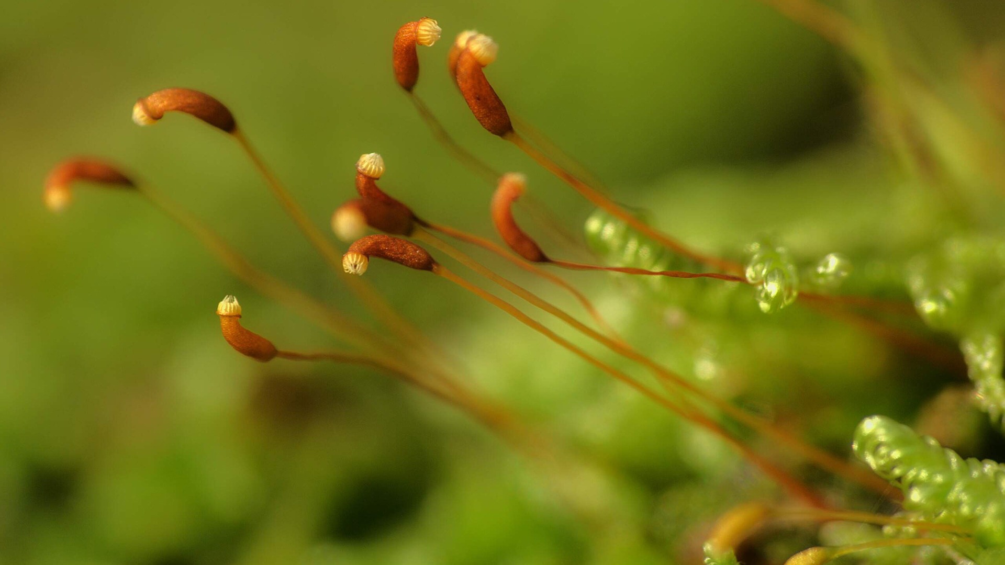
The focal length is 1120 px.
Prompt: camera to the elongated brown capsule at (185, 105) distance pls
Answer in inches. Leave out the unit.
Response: 1.0

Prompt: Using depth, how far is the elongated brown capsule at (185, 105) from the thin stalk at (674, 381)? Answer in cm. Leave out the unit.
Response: 1.3

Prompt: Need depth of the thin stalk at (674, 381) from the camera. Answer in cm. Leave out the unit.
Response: 2.7

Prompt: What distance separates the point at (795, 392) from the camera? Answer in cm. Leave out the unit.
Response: 3.0

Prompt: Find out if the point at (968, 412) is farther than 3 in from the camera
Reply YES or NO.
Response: NO

